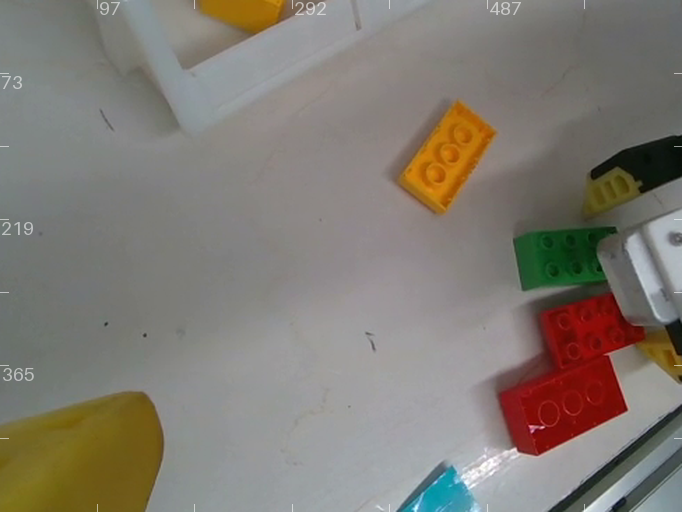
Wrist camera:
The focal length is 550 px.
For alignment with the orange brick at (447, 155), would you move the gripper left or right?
Right.

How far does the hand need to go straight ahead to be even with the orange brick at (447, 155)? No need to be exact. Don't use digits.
Twenty-three centimetres.

